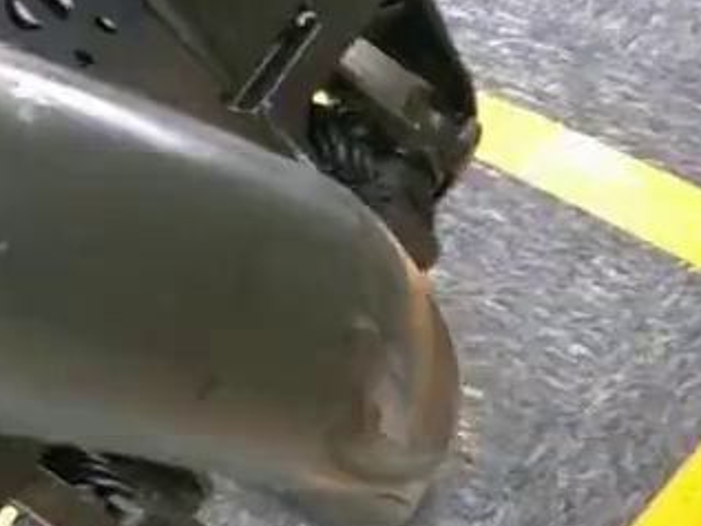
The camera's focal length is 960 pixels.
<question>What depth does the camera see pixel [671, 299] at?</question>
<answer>51.9 cm.</answer>
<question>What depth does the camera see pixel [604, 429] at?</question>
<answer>49.5 cm.</answer>
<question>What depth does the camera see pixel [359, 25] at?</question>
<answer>28.5 cm.</answer>
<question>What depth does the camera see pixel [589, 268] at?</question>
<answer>53.5 cm.</answer>
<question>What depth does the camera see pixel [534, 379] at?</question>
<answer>51.2 cm.</answer>
